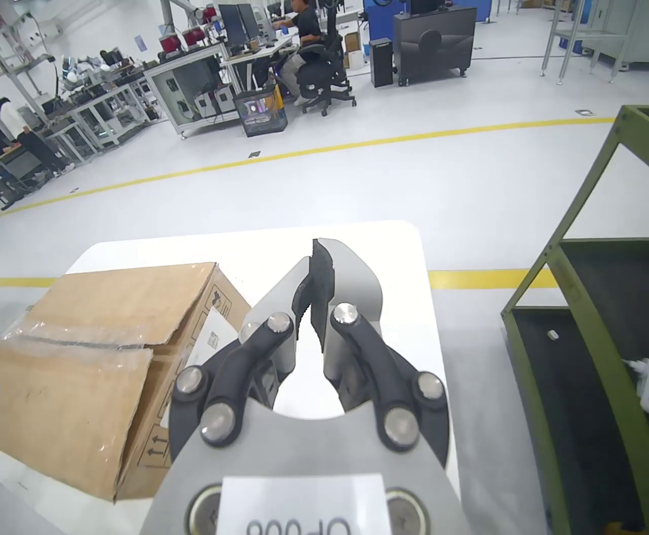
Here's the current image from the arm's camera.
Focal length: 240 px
camera depth of the surface at (x=416, y=162) (meters):
1.8
the surface at (x=228, y=54) vs the surface at (x=107, y=460) closest:
surface at (x=107, y=460)
the surface at (x=490, y=91) distance from viewpoint (meters):
2.5
the surface at (x=210, y=270) distance from lens (meters):
0.3
range to the surface at (x=262, y=124) (meters):
2.9
